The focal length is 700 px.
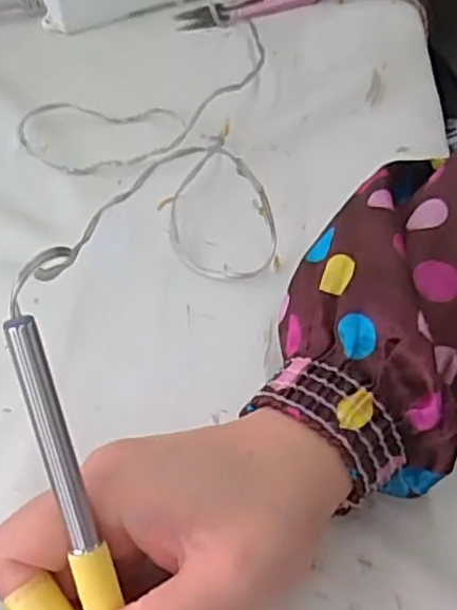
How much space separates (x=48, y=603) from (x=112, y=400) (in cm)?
11.4

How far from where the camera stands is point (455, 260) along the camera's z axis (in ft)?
0.879

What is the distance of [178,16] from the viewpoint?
0.507 meters

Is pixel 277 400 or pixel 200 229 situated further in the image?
pixel 200 229

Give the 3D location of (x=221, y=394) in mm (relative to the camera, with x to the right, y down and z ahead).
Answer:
(-4, 40, 304)

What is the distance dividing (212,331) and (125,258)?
2.38 inches

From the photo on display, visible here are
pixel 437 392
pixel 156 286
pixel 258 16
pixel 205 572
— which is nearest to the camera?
pixel 205 572

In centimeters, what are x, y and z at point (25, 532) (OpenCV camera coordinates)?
(-5.7, 6.4, 18.8)

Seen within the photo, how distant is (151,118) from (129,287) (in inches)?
5.28

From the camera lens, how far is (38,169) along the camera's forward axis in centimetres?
39.7

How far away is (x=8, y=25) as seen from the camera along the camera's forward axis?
49.7 centimetres

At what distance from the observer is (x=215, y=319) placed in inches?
13.12

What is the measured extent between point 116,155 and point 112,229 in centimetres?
6.3

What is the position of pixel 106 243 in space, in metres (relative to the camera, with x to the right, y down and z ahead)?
(-0.062, -0.031, 0.351)

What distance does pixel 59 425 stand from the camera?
18.5cm

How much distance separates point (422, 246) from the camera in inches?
10.78

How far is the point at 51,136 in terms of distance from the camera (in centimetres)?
41.5

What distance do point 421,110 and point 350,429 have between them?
0.845ft

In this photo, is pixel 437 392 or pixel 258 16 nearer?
pixel 437 392

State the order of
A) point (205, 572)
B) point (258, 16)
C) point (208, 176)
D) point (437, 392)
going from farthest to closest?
point (258, 16)
point (208, 176)
point (437, 392)
point (205, 572)

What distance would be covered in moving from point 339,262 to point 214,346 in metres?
0.084

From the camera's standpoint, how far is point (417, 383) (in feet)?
0.770

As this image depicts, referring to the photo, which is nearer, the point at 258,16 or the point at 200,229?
the point at 200,229
